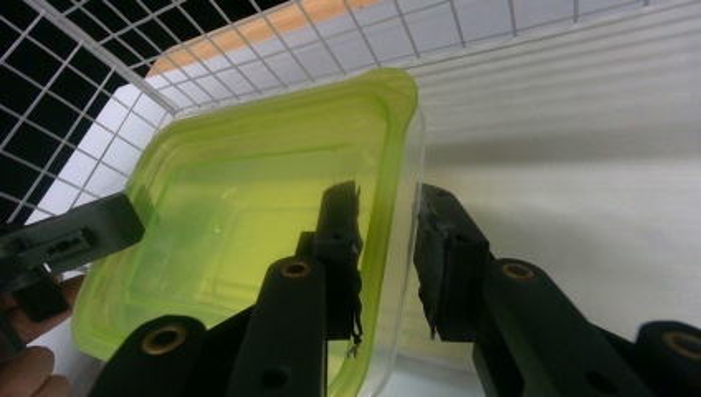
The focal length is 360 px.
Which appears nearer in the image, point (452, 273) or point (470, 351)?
point (452, 273)

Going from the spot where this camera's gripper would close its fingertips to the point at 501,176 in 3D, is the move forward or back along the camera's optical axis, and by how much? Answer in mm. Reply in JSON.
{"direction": "forward", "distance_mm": 34}

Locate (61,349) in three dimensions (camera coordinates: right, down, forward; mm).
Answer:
(-208, 110, 258)

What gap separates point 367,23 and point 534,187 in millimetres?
173

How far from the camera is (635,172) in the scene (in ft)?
0.403

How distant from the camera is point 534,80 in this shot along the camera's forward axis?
0.161m

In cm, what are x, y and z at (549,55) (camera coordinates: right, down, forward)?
(9.2, -6.6, 16.4)

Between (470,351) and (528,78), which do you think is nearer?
(470,351)

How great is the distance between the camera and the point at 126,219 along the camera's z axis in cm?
16.2

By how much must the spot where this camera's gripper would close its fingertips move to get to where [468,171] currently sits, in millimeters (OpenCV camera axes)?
(42, -18, 42)

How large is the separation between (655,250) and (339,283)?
10.3cm

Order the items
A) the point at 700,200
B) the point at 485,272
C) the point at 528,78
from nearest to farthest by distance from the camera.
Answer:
1. the point at 485,272
2. the point at 700,200
3. the point at 528,78

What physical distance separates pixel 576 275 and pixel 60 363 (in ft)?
1.052

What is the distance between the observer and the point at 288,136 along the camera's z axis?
161 millimetres

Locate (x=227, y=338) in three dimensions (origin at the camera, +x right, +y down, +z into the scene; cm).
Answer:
(-2.0, 2.3, 5.9)

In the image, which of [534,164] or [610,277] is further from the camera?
[534,164]

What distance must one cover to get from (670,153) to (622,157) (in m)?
0.013

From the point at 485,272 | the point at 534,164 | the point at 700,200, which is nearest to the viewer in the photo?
the point at 485,272

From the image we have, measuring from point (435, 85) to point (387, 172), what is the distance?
0.379 ft

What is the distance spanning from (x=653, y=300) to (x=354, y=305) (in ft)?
0.306

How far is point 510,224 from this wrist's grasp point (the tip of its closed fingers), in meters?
0.057

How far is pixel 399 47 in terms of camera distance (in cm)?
22.1

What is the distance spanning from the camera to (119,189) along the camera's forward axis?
0.328 metres

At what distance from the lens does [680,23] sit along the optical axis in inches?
5.57

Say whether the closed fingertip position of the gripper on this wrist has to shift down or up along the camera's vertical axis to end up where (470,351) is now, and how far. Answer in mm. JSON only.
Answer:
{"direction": "down", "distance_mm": 48}

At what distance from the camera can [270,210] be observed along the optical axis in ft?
0.540

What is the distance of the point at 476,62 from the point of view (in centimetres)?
18.3
